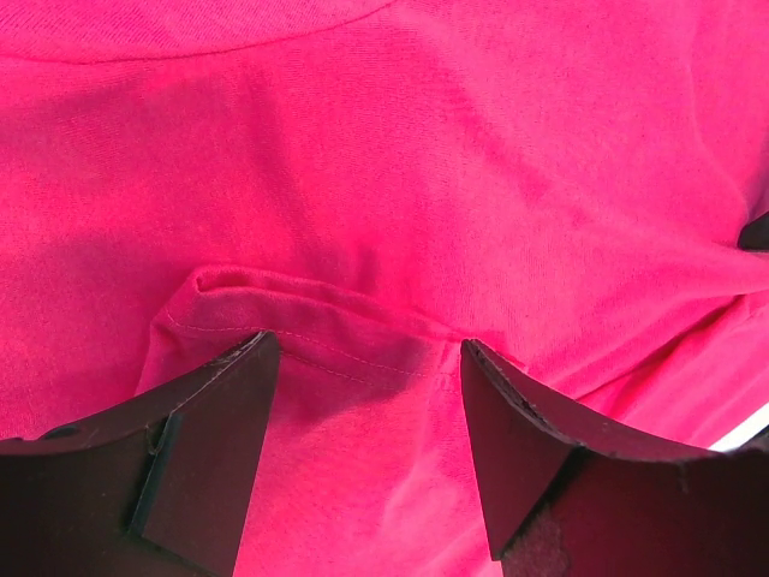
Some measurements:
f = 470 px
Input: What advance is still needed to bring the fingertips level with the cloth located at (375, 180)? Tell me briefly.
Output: 4.1 centimeters in the pointing direction.
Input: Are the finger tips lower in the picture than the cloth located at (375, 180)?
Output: Yes.
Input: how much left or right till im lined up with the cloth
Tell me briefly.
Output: Something like 0.2 centimeters right.
